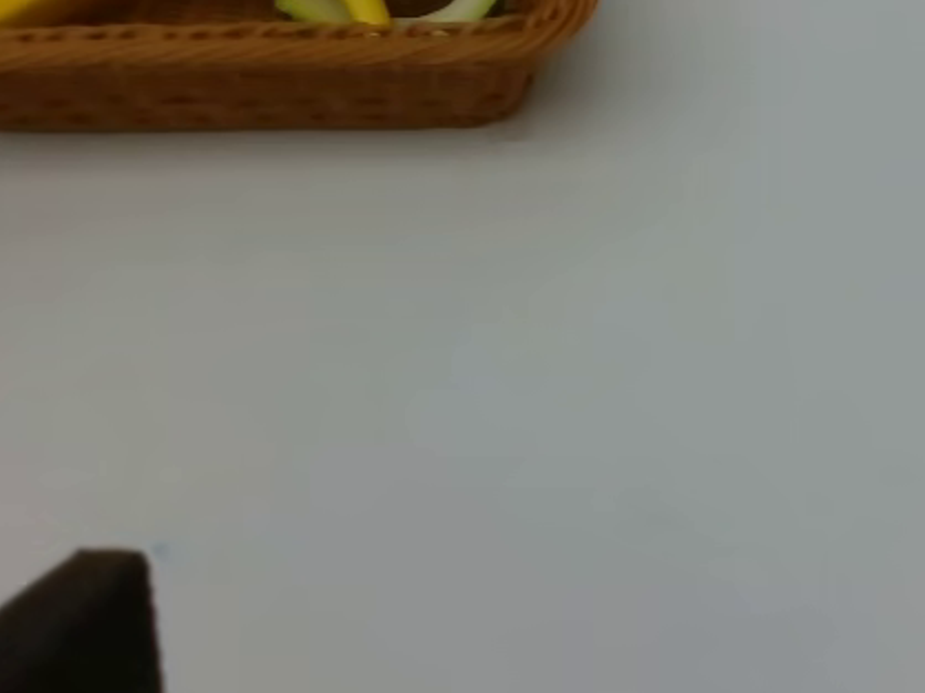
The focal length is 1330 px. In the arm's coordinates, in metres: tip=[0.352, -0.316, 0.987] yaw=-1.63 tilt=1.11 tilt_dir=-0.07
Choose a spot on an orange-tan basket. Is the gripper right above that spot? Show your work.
Orange-tan basket: at (237, 80)
Going straight down, the gripper lands: below the image
Error right in the image ≈ -0.126 m
Error up in the image ≈ 0.310 m
Image right, in the arm's axes = (cos(yaw), sin(yaw)) = (cos(-1.63), sin(-1.63)) = (-0.059, -0.998)
Image up, in the arm's axes = (-sin(yaw), cos(yaw)) = (0.998, -0.059)
Move = error right × image right + error up × image up = -0.126 × (-0.059, -0.998) + 0.310 × (0.998, -0.059) = (0.317, 0.107) m
Goal = tip + move = (0.352, -0.316) + (0.317, 0.107) = (0.669, -0.209) m
Distance to move = √(0.317² + 0.107²) = 0.335 m
Lined up (within 0.02 m)? 0.335 ≥ 0.02, so no
